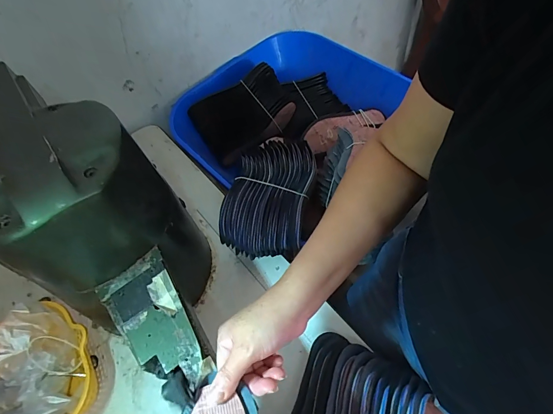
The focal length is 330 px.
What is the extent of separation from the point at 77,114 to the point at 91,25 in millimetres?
371

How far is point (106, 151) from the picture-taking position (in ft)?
1.15

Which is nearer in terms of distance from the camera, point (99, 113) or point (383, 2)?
point (99, 113)

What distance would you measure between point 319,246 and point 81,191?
0.24 metres

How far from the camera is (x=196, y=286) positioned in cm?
57.9

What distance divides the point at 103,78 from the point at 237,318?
0.70m

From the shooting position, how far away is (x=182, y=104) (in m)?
0.84

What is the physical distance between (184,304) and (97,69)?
0.61 metres

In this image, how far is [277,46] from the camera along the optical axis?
3.052 feet

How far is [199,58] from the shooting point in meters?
0.85

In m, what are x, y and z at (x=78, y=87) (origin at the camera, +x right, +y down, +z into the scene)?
(-0.451, -0.273, 0.764)

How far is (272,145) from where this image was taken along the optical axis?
2.228 ft

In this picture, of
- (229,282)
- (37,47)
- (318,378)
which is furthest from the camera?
(37,47)

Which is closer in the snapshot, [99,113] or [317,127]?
[99,113]

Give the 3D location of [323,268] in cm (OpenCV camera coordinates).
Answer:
(4.8, 6.4, 34.5)

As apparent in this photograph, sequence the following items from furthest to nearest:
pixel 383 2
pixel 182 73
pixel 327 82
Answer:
pixel 383 2 > pixel 327 82 > pixel 182 73

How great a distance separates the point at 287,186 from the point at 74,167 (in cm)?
34.6

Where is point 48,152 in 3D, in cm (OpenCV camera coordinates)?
(-22.9, -5.5, 33.6)

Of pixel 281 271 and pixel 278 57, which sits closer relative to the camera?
pixel 281 271

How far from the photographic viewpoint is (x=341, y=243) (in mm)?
356

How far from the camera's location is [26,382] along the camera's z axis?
0.49 m

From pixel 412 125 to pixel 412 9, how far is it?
129.8 centimetres

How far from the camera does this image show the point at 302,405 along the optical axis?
43.6 centimetres
